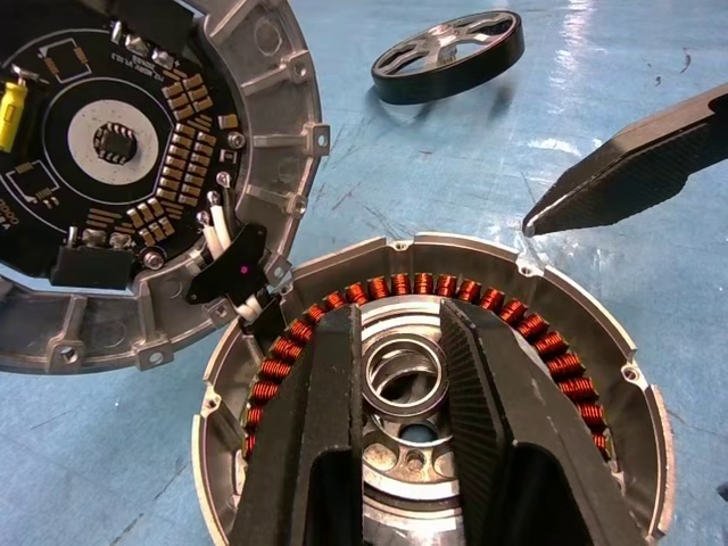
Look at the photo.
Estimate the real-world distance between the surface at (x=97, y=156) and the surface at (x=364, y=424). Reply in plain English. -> Measured point to point, the surface at (x=97, y=156) and the surface at (x=364, y=424) are 7.5 cm apart.
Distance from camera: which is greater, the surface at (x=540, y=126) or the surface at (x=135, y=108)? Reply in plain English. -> For the surface at (x=540, y=126) versus the surface at (x=135, y=108), the deeper object is the surface at (x=540, y=126).
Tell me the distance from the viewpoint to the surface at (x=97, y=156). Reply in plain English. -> In camera coordinates, the surface at (x=97, y=156) has a depth of 8.7 cm.
